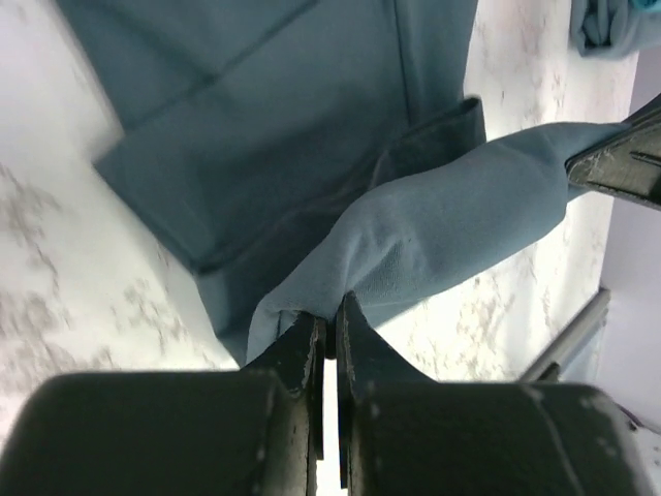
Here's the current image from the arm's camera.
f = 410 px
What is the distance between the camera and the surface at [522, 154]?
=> 21 cm
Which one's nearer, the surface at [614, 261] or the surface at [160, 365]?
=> the surface at [160, 365]
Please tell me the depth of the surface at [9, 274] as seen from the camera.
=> 17 cm
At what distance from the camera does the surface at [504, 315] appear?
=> 48 cm
